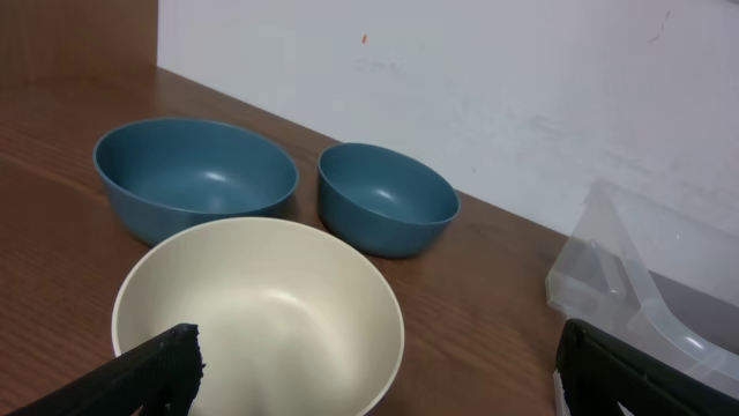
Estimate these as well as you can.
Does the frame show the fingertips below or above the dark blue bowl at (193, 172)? Below
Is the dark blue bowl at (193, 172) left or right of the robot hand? Left
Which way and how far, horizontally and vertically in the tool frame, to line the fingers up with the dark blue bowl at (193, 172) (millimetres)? Left 193 millimetres, down 70 millimetres
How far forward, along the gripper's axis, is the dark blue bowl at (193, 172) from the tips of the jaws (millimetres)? 307 millimetres
